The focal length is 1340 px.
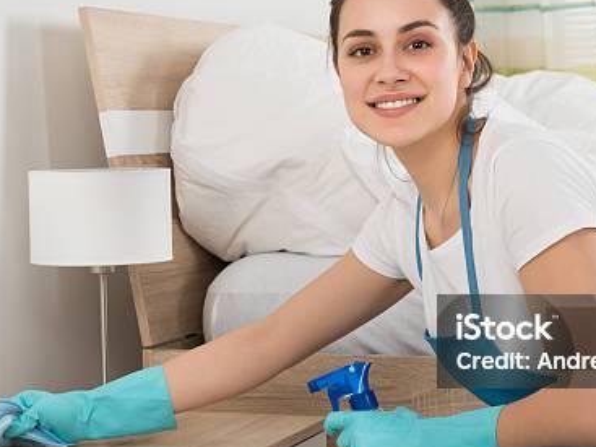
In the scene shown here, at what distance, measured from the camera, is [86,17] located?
2.14 meters

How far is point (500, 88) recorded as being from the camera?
3.16 metres

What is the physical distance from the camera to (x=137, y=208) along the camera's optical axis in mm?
1891

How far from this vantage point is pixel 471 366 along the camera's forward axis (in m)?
1.62

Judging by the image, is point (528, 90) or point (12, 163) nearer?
point (12, 163)

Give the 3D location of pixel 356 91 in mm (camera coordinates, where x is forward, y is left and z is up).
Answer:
(1508, -66, 148)

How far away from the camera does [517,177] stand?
1386 mm

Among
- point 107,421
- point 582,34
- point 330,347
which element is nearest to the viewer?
point 107,421

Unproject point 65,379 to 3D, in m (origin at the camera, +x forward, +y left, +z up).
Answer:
(2.22, 0.38, -0.26)

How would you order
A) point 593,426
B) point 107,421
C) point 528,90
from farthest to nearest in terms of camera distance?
point 528,90, point 107,421, point 593,426

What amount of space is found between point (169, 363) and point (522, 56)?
2451 millimetres

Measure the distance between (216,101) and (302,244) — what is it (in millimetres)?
273

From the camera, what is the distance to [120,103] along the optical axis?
7.12 ft

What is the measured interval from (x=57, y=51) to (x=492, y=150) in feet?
3.20

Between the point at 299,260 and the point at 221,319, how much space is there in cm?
16

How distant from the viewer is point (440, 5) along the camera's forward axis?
152cm

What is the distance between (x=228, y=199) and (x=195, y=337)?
0.25m

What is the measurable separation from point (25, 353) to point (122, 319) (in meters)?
0.29

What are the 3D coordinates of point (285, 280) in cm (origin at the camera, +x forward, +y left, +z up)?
(212, 2, -9)

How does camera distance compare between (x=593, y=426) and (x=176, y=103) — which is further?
(x=176, y=103)

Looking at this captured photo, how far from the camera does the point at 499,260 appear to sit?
143 centimetres

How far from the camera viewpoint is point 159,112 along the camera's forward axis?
2279mm

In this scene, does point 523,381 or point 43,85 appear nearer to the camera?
point 523,381
